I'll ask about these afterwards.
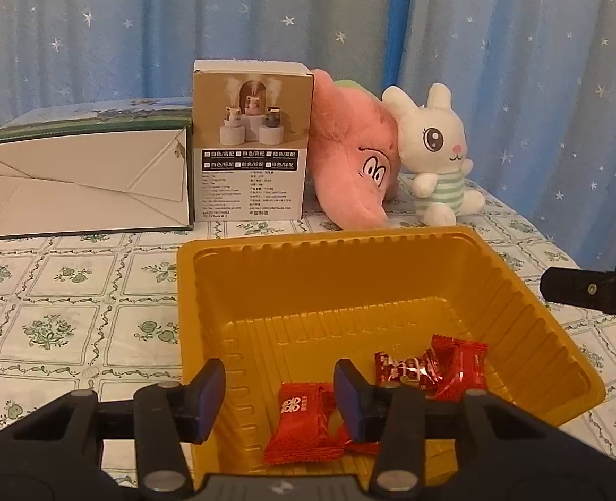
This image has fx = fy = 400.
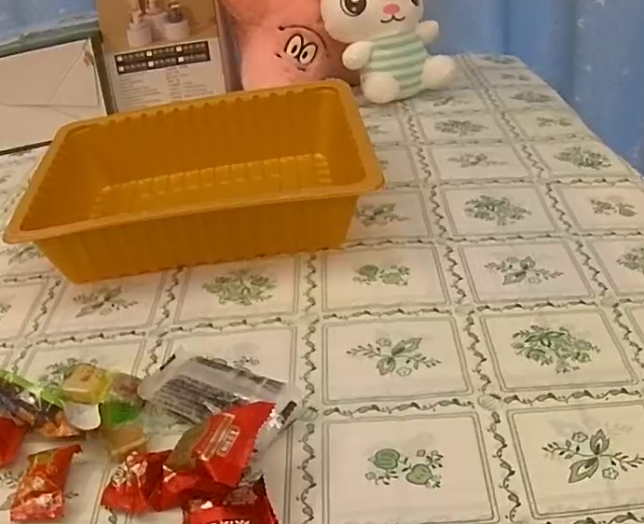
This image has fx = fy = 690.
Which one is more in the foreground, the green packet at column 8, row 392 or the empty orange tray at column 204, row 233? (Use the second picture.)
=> the green packet
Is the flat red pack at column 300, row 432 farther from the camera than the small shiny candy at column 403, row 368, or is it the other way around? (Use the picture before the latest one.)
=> the small shiny candy
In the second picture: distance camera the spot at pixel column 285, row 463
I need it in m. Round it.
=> ~0.35m
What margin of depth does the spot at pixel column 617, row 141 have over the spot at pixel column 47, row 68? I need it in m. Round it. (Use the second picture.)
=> ~0.28m
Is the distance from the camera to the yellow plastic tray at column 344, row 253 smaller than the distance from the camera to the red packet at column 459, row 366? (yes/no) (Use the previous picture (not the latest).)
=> no
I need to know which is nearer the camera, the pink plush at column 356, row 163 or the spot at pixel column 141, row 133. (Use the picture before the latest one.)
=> the spot at pixel column 141, row 133
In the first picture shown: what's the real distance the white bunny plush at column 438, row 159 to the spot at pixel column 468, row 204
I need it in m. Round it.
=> ~0.10m
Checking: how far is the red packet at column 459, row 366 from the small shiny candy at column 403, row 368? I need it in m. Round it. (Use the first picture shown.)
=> ~0.04m
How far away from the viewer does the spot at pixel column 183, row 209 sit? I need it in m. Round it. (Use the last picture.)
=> ~0.47m
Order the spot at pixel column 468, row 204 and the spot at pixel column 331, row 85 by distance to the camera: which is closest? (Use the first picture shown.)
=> the spot at pixel column 331, row 85
